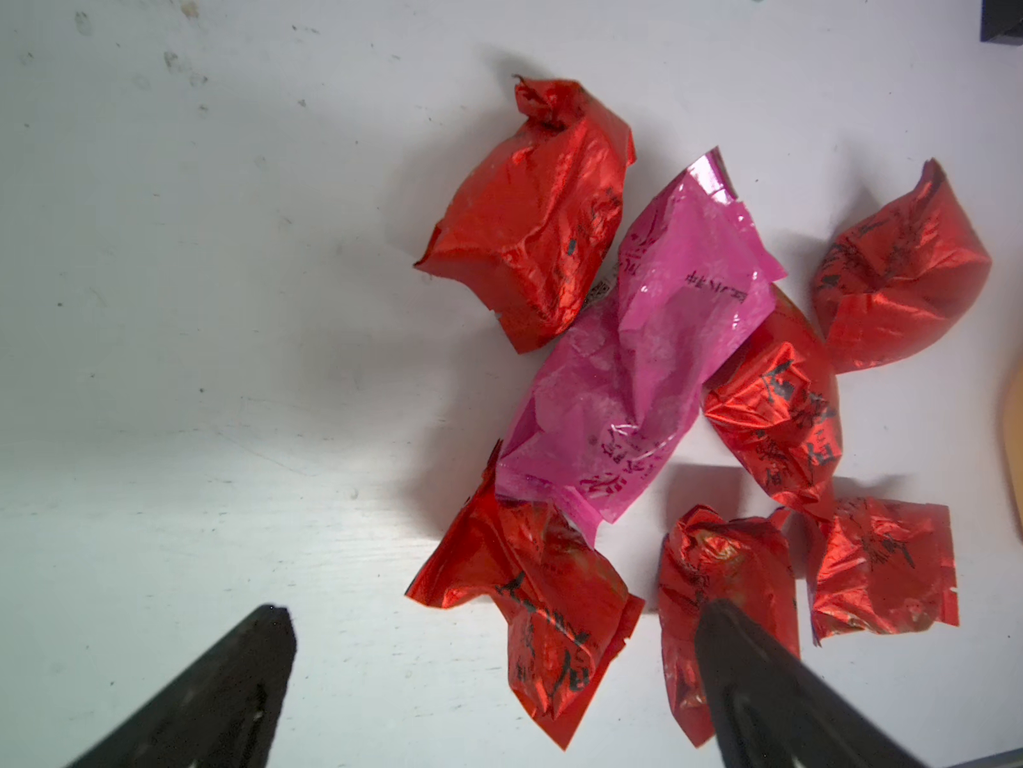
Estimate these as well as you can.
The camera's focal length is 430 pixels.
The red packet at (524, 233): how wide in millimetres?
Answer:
Around 53 mm.
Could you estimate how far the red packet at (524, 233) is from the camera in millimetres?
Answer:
Around 128 mm.
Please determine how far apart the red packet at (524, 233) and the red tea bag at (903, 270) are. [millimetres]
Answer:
Around 162 mm.
